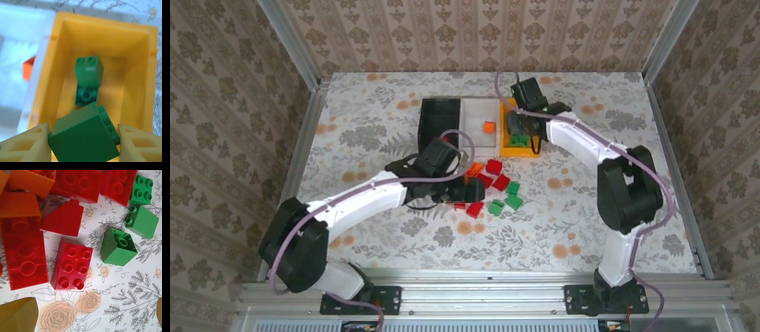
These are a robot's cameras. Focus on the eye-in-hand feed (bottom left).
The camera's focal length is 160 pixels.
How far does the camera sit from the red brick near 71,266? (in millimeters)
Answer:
Looks like 164 mm.
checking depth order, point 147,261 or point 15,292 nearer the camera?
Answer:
Point 15,292 is nearer the lens.
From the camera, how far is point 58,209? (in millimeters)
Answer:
About 143 mm from the camera.
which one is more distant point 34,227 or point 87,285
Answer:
That would be point 87,285.
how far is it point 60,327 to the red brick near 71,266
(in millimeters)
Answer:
Roughly 78 mm in a straight line.
